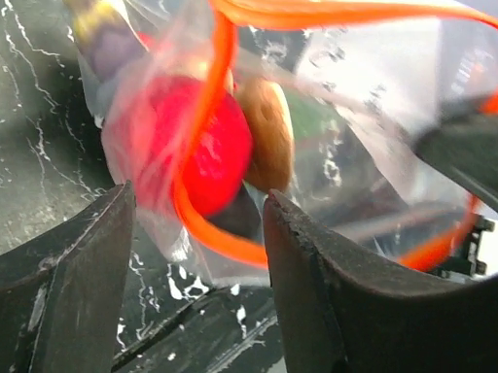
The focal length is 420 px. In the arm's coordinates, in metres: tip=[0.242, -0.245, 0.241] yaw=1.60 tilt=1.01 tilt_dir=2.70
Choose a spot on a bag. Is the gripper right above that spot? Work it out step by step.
Bag: pixel (277, 67)
Going straight down, the gripper lands at: (167, 190)
Error right in the image ≈ 0.025 m
Error up in the image ≈ 0.046 m
Image right, in the arm's axes = (cos(yaw), sin(yaw)) = (cos(1.60), sin(1.60)) = (-0.029, 1.000)
Image up, in the arm's axes = (-sin(yaw), cos(yaw)) = (-1.000, -0.029)
Move = error right · image right + error up · image up = 0.025 · (-0.029, 1.000) + 0.046 · (-1.000, -0.029) = (-0.047, 0.024) m
Target = tip + move = (0.242, -0.245) + (-0.047, 0.024) = (0.195, -0.221) m
Distance to move = √((-0.047)² + 0.024²) = 0.053 m
Lined up (within 0.02 m)? 0.053 ≥ 0.02, so no
